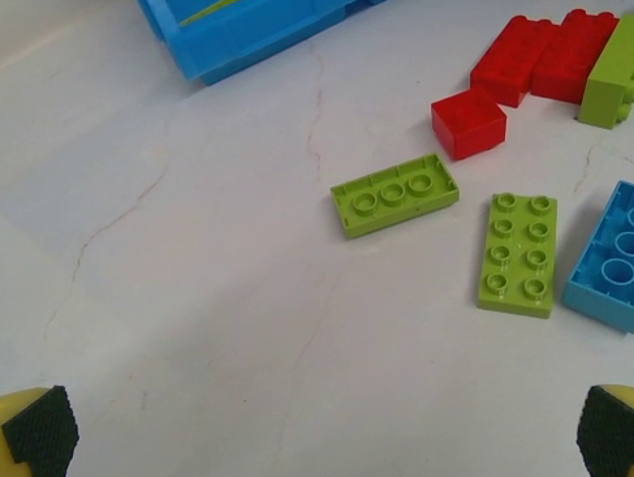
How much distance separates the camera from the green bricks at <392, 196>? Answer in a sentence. It's roughly 281 mm from the lens.
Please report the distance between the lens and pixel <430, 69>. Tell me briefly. Close to 350 mm.
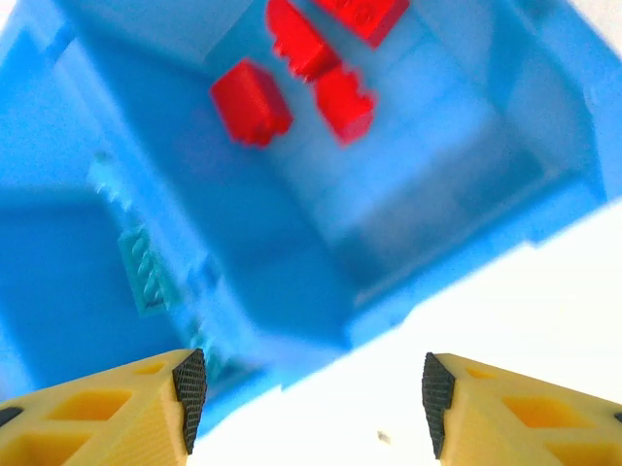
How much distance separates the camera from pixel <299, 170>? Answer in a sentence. It's roughly 253 mm from the lens.
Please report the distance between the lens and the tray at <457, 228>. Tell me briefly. Close to 218 mm.
